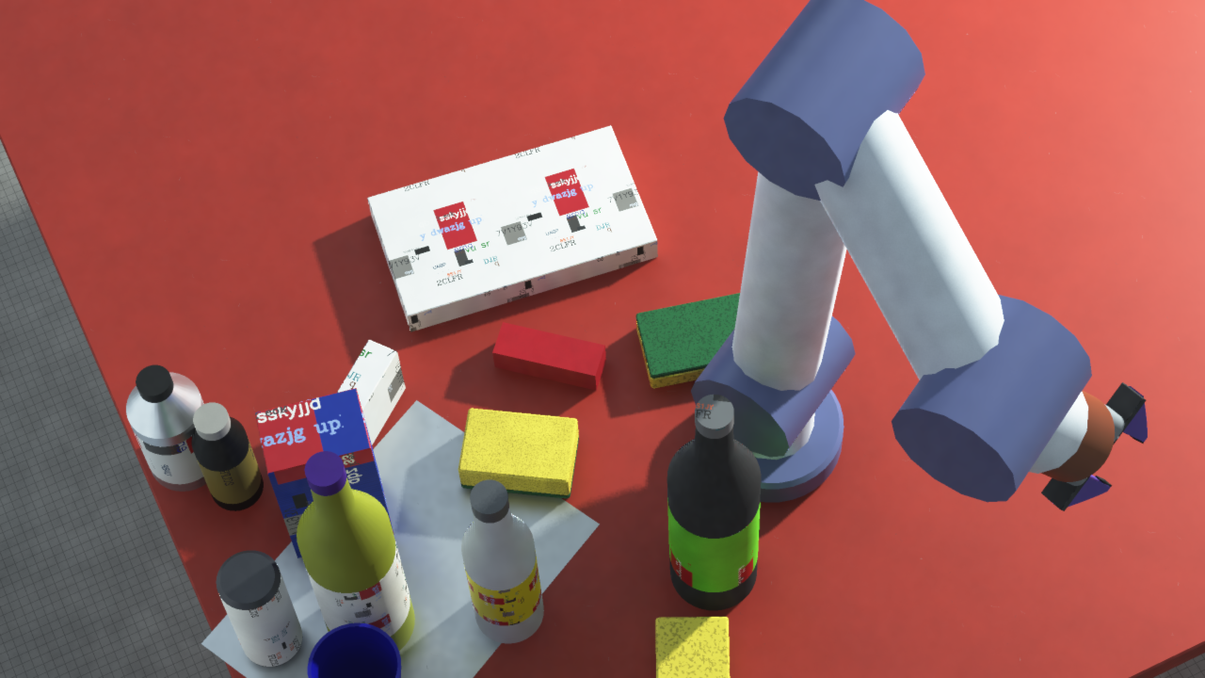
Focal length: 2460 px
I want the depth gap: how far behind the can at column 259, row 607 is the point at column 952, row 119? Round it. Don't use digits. Thirty-six centimetres
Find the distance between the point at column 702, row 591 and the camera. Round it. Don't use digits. Two hundred ten centimetres
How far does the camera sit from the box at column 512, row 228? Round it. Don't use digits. Two hundred twenty-nine centimetres
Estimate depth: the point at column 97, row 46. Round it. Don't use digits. Two hundred forty-five centimetres
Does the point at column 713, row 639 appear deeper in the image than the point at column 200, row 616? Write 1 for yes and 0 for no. 0
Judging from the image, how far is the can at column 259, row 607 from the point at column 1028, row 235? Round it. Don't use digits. Eighty centimetres
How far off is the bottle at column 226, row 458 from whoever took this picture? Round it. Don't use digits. Two hundred eleven centimetres
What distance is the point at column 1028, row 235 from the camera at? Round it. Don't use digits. Two hundred thirty centimetres
